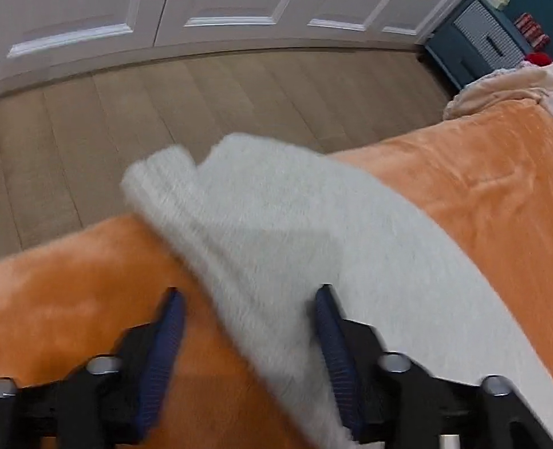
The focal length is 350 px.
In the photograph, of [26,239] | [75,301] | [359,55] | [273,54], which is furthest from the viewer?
[359,55]

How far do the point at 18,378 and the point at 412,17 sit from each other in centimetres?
144.8

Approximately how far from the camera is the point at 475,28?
1137 millimetres

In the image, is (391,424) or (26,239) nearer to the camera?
(391,424)

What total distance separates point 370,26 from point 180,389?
1.252 meters

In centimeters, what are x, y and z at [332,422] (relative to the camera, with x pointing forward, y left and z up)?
(11.6, -2.2, -7.4)

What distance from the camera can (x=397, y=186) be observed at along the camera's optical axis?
202 millimetres

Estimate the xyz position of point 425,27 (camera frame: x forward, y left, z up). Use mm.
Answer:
(1215, -633, 809)

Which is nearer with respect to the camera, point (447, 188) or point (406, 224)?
point (406, 224)

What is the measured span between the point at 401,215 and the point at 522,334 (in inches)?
4.69

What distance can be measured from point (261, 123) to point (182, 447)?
2.631ft

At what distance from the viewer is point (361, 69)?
1133 millimetres

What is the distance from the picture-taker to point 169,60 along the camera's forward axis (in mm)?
798

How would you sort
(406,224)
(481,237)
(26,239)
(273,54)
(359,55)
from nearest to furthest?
(406,224)
(481,237)
(26,239)
(273,54)
(359,55)

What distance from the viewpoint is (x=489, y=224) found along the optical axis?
9.11 inches

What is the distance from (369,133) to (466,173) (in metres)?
0.812

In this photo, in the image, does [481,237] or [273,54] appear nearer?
[481,237]

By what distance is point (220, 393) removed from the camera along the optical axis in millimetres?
114

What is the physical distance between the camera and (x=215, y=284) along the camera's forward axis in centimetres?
13.0

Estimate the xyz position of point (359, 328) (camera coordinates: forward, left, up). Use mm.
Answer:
(100, -25, -31)

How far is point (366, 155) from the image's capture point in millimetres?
211

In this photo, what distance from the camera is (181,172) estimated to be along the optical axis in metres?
0.146

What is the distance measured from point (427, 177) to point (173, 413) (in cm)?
19.9
